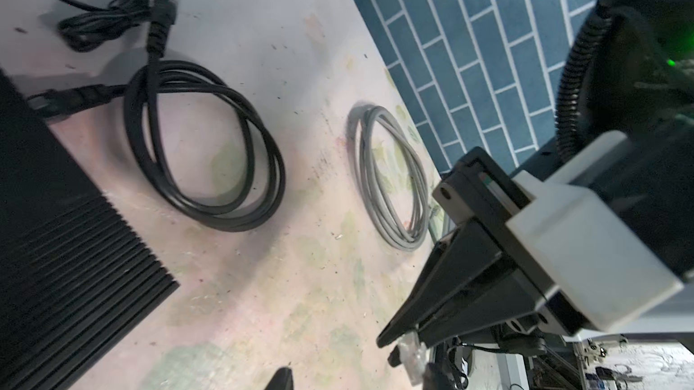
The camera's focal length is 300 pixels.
Query: If a flashlight at the plug at pixel [412, 352] were aimed straight at the switch at pixel [29, 236], which way across the photo would its beam point, right or left?
Result: left
Query: Swinging the camera to the left, is the switch at pixel [29, 236] lost from view earlier or later than the middle of the current shot?
Result: later
Query: In top-left-origin pixel coordinates, is the y of the switch at pixel [29, 236] minus the y of the plug at pixel [412, 352] positive or negative?
Result: negative
